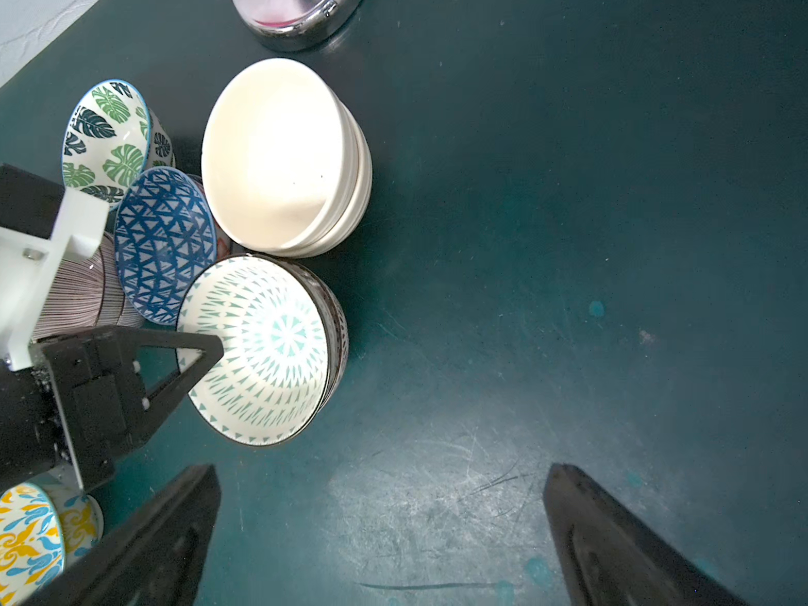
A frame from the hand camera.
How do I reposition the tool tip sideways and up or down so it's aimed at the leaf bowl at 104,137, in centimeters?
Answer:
Left 28.9 centimetres, up 5.9 centimetres.
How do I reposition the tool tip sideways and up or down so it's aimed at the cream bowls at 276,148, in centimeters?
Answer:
Left 7.7 centimetres, up 5.9 centimetres.
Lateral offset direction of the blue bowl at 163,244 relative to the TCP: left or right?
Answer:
Left.
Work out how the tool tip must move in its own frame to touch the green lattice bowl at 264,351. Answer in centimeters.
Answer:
Left 8.8 centimetres, down 8.2 centimetres, forward 17.2 centimetres.
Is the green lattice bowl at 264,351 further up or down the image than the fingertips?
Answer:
Up.
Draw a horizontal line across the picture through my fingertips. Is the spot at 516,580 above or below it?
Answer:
Below.
